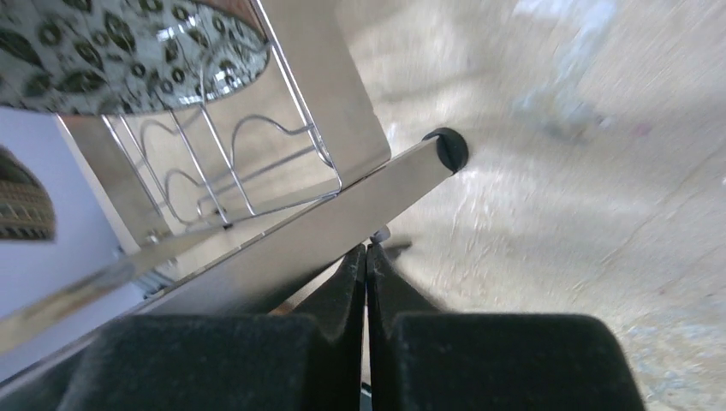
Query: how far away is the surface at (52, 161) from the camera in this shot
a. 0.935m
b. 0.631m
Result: b. 0.631m
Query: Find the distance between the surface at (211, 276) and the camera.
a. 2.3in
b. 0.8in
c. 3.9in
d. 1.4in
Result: c. 3.9in
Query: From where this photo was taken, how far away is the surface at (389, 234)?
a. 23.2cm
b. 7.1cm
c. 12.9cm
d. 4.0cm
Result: a. 23.2cm
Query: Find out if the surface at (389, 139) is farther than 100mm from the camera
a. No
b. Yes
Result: b. Yes
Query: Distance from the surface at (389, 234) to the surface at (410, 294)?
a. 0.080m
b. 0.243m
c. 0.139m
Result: c. 0.139m
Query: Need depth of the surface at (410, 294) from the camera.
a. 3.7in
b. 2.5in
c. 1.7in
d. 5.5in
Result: a. 3.7in
